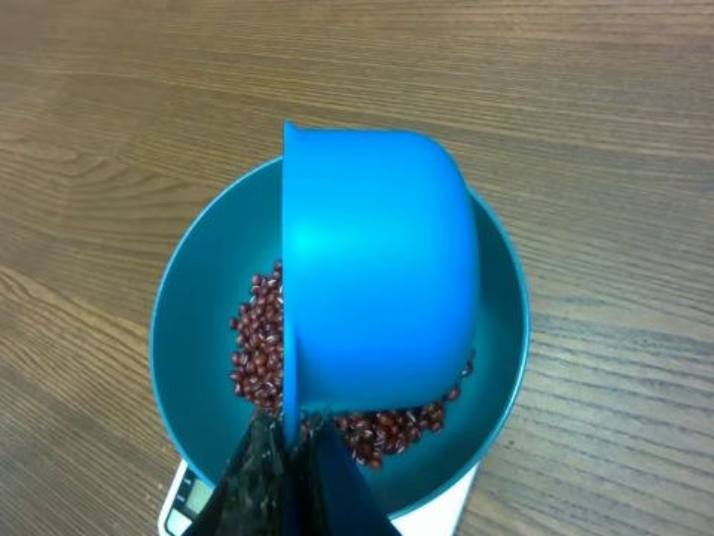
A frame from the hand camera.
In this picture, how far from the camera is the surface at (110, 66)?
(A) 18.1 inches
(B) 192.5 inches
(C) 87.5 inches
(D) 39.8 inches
A
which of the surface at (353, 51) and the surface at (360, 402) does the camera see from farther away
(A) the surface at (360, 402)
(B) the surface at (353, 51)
B
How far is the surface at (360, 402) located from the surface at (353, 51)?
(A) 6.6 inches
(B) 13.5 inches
B
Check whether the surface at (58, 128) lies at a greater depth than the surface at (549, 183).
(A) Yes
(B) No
A
